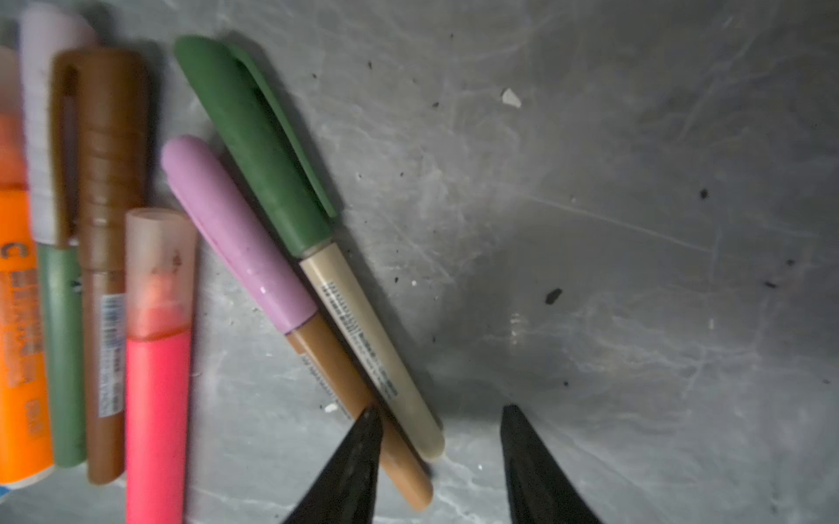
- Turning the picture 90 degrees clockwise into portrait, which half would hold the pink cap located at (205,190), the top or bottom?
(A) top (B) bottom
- A
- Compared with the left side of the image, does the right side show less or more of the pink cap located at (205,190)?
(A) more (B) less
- B
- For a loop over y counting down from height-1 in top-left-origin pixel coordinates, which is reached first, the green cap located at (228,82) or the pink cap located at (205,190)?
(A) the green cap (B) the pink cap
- B
